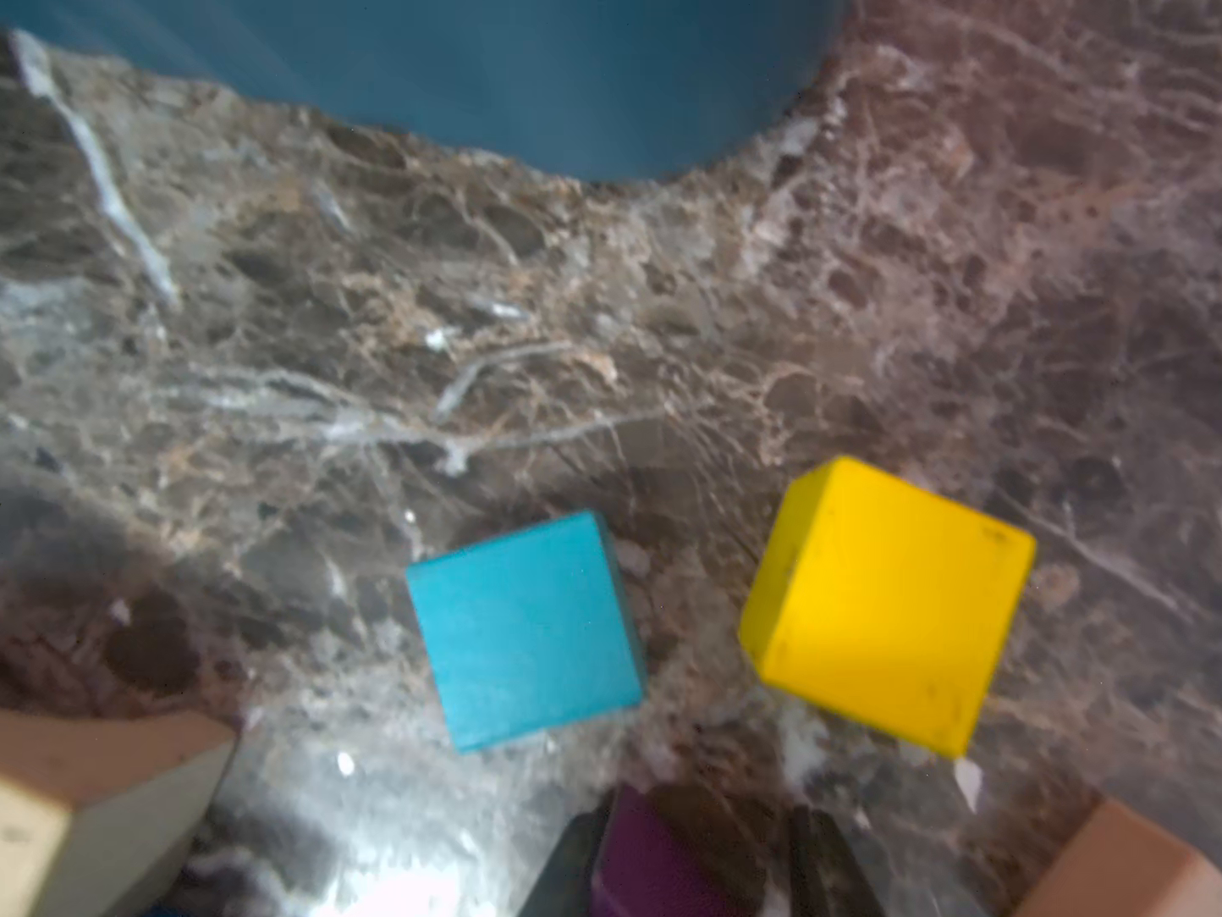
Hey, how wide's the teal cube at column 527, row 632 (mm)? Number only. 31
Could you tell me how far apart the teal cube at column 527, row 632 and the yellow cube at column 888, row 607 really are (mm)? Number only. 52
